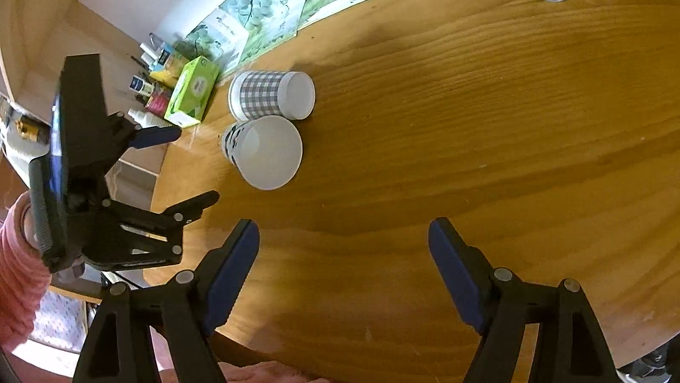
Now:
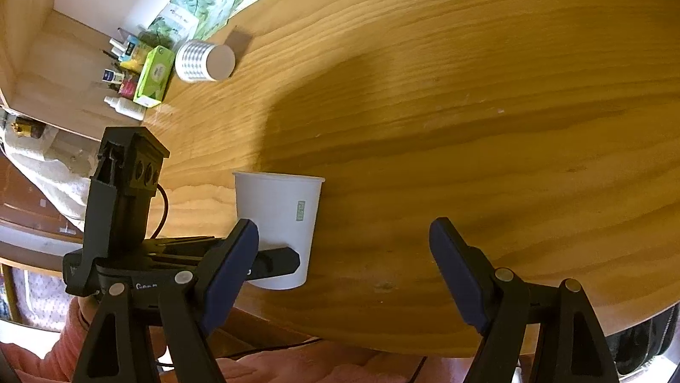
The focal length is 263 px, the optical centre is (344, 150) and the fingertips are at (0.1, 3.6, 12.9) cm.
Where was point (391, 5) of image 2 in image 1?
[512, 33]
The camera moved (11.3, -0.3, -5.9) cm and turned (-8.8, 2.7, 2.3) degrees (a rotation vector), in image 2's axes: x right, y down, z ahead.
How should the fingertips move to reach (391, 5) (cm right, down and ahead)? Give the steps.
Same point in image 1: (512, 33)
Lens distortion: too large to triangulate
Depth ≈ 23.7 cm
Right of the camera ≈ 4.8 cm
Down from the camera ≈ -14.9 cm
Offset = (right, down, depth) - fingertips = (4.8, -14.9, 23.7) - (0.1, 3.6, 12.9) = (4.7, -18.5, 10.8) cm
Between the fingers? no
